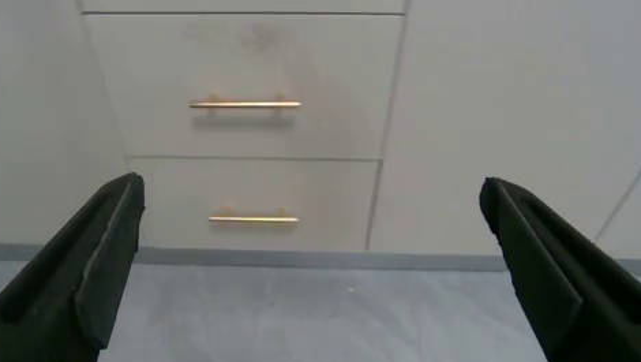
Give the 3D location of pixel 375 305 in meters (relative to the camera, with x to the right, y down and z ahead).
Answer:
(0.103, 0.237, 0.851)

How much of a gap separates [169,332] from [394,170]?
49.6 centimetres

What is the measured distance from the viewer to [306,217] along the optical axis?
2.592 ft

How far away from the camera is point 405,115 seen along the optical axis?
663 millimetres

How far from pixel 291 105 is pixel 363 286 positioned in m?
0.421

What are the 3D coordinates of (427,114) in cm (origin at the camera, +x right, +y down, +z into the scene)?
(15.2, -9.6, 66.3)

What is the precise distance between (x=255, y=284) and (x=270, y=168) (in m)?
0.281

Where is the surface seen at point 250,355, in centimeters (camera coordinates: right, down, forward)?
(-12.4, 30.7, 76.3)

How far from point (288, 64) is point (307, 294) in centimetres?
45.7

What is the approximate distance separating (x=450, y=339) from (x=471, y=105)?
1.362 ft

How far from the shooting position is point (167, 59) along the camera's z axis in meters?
0.592

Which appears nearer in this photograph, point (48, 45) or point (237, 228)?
point (48, 45)

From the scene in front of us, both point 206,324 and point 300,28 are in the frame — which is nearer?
point 300,28

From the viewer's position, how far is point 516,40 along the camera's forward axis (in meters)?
0.593

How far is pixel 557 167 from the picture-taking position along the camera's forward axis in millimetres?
737

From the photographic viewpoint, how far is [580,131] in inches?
27.28

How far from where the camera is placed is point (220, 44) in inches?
22.94

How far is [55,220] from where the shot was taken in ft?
2.573

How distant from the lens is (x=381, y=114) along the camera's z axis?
66.0 cm

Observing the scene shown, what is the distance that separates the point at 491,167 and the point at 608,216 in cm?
25.9
